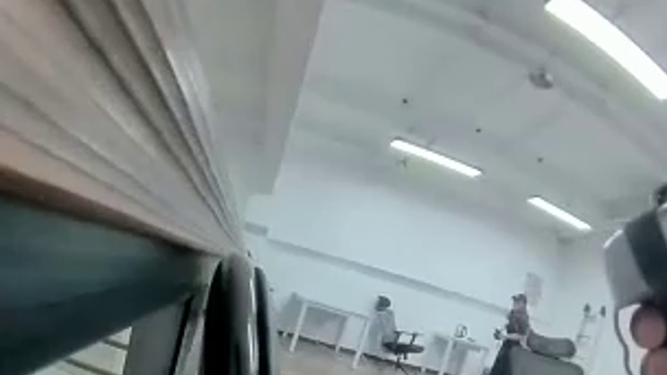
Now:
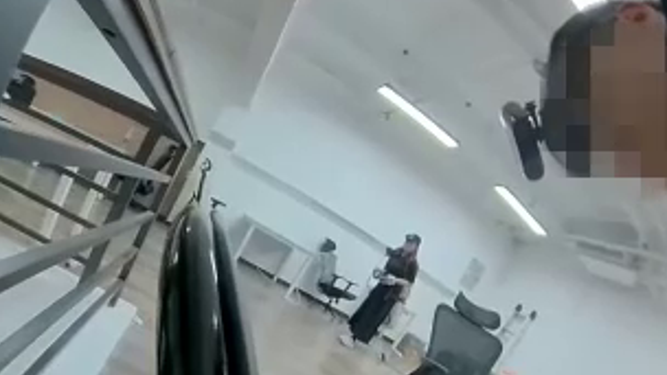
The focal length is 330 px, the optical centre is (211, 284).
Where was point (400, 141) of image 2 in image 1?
[423, 183]
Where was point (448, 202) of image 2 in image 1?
[487, 227]
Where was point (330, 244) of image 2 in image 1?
[384, 301]
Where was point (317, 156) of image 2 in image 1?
[348, 220]
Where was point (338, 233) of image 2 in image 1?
[389, 288]
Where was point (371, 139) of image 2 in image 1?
[396, 189]
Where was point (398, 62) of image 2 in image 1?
[401, 112]
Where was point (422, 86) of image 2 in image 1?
[430, 127]
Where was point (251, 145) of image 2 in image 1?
[283, 226]
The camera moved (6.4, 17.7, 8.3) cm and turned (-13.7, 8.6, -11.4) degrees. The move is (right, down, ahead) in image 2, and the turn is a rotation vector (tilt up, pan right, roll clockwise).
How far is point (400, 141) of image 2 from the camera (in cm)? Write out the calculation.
Same point in image 1: (423, 183)
Lens distortion: too large to triangulate
Depth ≈ 459.0 cm
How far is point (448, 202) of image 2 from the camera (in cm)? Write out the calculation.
Same point in image 1: (487, 227)
Lens distortion: too large to triangulate
Depth ≈ 479.8 cm
